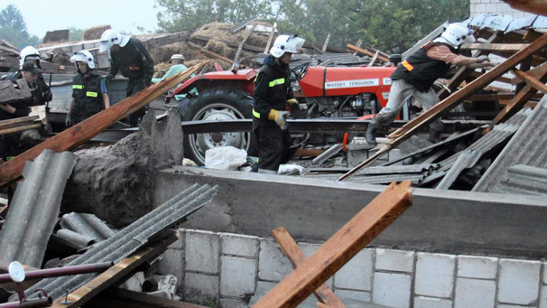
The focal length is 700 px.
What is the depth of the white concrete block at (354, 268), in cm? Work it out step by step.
Opposite edges: (333, 277), (371, 277)
Physical span ≈ 25.7 cm
Span in the image = 371 − 333 = 38 px
Depth = focal length × physical span / span in the image = 700 × 25.7 / 38 = 473.4 cm
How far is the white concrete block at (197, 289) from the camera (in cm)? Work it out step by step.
Opposite edges: (180, 288), (218, 288)
Physical span ≈ 27.9 cm
Span in the image = 218 − 180 = 38 px
Depth = focal length × physical span / span in the image = 700 × 27.9 / 38 = 513.9 cm
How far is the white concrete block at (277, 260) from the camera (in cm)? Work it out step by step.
Opposite edges: (271, 238), (271, 282)
Physical span ≈ 30.5 cm
Span in the image = 282 − 238 = 44 px
Depth = focal length × physical span / span in the image = 700 × 30.5 / 44 = 485.2 cm
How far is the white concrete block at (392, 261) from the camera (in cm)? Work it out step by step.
Opposite edges: (374, 259), (414, 262)
Physical span ≈ 25.9 cm
Span in the image = √((414 − 374)² + (262 − 259)²) = 40 px
Depth = focal length × physical span / span in the image = 700 × 25.9 / 40 = 453.2 cm
